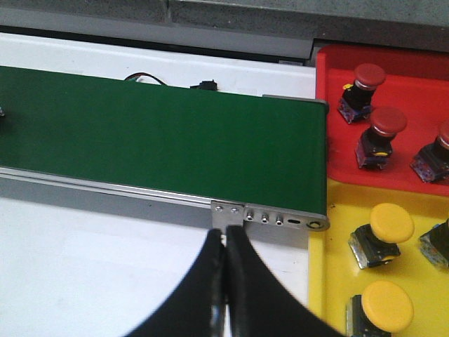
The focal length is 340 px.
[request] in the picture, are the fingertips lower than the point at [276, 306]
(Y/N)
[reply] N.
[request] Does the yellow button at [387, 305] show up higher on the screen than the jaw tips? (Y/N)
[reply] N.
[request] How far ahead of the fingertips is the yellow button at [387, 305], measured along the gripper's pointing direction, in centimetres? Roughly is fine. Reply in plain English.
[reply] In the gripper's forward direction, the gap from the tips to the yellow button at [387, 305] measures 11 centimetres.
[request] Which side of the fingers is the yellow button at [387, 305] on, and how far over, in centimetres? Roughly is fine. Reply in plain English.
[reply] In the left-right direction, the yellow button at [387, 305] is displaced from the claw by 12 centimetres to the right.
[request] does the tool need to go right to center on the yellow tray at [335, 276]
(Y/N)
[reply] Y
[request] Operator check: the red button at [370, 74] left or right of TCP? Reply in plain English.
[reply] In the photo, the red button at [370, 74] is found to the right of the gripper.
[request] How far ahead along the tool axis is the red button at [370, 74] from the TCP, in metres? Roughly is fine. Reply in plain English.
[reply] The gripper's remaining advance to be level with the red button at [370, 74] is 0.33 metres.
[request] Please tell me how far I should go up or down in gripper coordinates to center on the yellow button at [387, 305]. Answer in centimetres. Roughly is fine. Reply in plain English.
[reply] For the arm to point straight at the yellow button at [387, 305], its up/down shift in the tool frame is 13 centimetres down.
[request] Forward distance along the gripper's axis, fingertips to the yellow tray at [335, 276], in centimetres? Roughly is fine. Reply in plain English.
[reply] To be level with the yellow tray at [335, 276], the gripper must still advance 19 centimetres.
